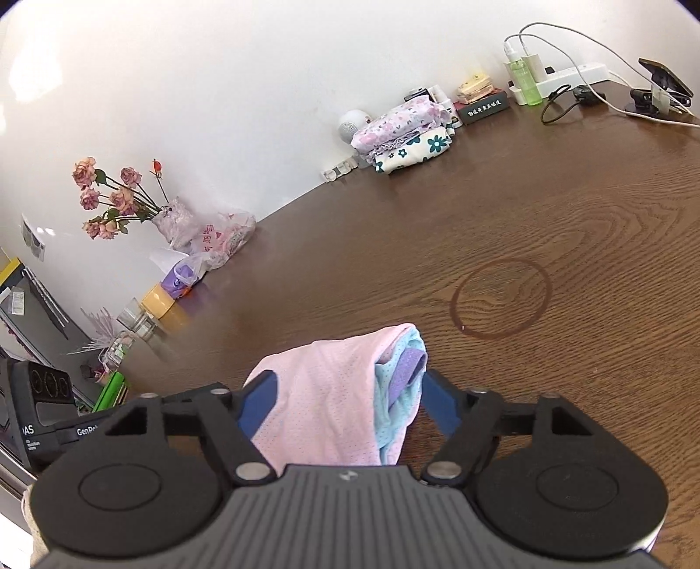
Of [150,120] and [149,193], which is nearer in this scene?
[150,120]

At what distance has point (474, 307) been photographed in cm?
22.3

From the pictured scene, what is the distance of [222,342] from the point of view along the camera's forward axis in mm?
440

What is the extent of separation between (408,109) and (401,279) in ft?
1.13

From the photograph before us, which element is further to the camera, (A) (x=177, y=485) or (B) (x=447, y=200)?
(B) (x=447, y=200)

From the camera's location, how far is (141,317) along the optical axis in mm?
793

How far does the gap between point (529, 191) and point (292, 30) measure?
662 millimetres

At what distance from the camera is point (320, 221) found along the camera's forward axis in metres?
0.58

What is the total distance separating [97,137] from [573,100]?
146.0cm

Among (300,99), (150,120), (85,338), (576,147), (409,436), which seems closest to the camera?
(409,436)

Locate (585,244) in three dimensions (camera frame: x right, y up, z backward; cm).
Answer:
(17.4, 3.9, -19.3)

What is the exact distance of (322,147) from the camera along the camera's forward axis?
0.77 metres

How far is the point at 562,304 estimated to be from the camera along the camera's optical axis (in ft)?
0.58

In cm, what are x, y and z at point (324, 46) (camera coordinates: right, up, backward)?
(-5.7, 56.8, -58.1)

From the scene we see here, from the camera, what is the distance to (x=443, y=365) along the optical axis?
0.20 meters

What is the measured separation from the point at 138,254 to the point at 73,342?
2.02 metres

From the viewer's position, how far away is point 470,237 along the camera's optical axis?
11.20 inches
